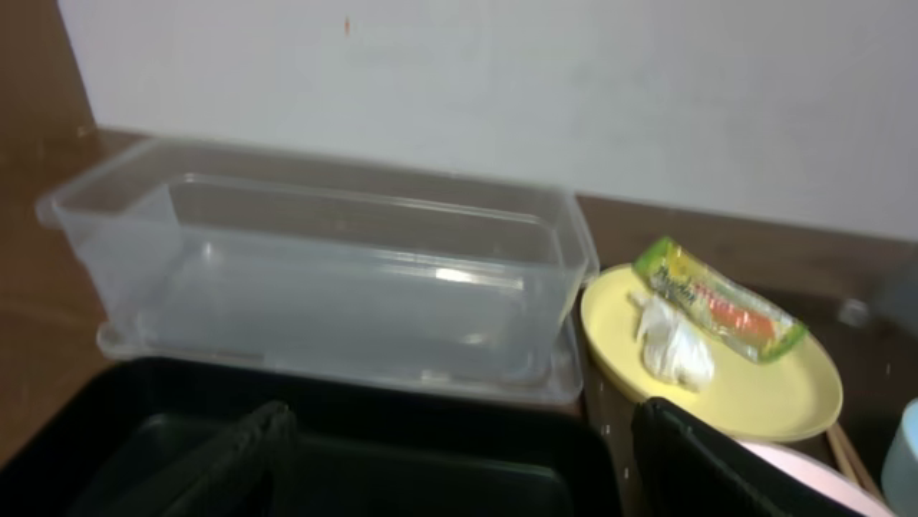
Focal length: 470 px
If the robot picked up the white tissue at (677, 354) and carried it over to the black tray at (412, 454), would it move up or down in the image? down
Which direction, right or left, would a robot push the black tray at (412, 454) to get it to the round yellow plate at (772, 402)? right
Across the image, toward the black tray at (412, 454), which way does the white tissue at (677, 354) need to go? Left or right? left
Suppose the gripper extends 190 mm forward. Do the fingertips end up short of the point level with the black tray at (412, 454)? no
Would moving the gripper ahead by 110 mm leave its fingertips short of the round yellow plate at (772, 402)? yes
